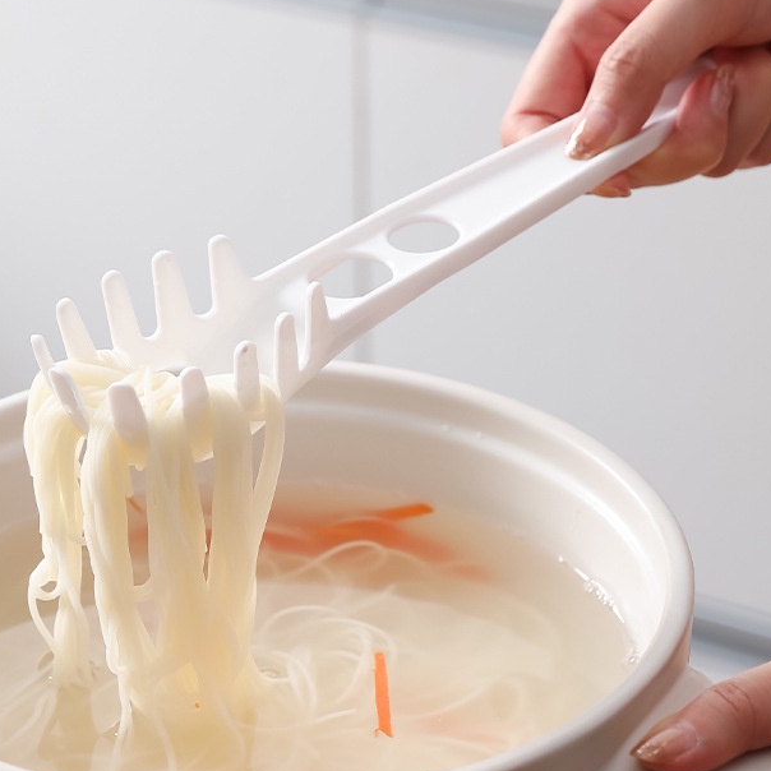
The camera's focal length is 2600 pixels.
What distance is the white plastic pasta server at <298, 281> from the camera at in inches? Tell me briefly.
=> The depth is 28.7 inches.
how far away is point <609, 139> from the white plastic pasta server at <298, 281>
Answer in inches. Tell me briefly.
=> I'd say 5.3 inches.
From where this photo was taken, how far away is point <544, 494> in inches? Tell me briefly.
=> Looks like 28.3 inches.
